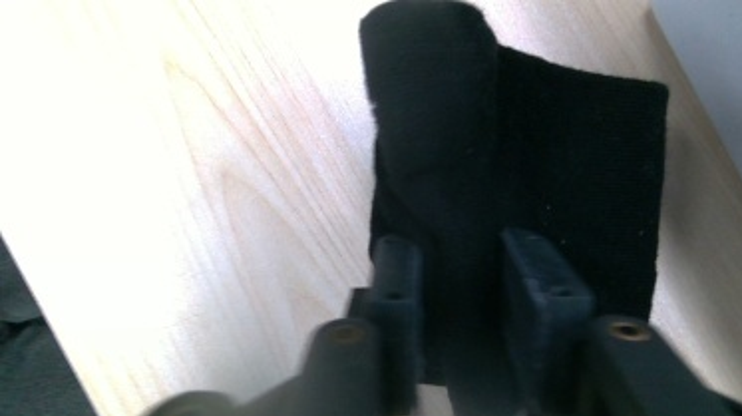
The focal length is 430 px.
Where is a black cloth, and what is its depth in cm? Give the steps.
Pixel: (520, 144)
Edges: (373, 220), (659, 206)
Size in pixels = √((659 - 373)² + (220 - 206)²) = 286 px
Physical size ≈ 7.1 cm
Distance = focal length × physical size / size in pixels = 430 × 7.1 / 286 = 10.7 cm
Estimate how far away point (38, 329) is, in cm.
27.2
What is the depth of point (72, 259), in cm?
13.4
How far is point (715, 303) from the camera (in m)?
0.13
